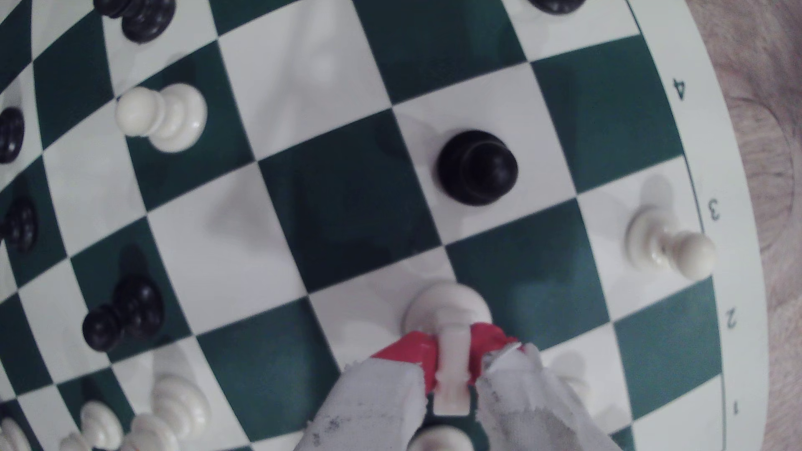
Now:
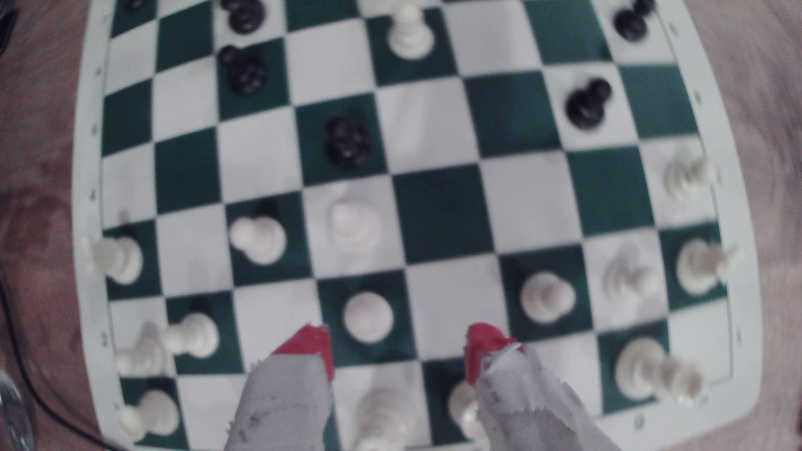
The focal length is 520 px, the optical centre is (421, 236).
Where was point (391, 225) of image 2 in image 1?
[216, 399]
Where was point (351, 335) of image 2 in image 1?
out of view
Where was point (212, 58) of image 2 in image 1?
out of view
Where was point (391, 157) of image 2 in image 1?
[184, 309]
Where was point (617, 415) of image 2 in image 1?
out of view
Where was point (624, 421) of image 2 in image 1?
out of view
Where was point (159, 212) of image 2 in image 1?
[16, 391]
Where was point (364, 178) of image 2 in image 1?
[164, 343]
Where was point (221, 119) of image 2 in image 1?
[15, 284]
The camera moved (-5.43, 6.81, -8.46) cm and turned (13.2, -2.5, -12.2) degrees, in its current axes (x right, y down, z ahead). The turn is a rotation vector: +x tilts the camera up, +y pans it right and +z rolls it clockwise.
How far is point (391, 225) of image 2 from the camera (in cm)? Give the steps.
In image 1: (216, 399)
Lens distortion: too large to triangulate
Depth by eye: about 20.7 cm
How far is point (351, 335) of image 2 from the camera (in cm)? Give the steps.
In image 1: out of view, so can't triangulate
Depth by eye: about 20.3 cm
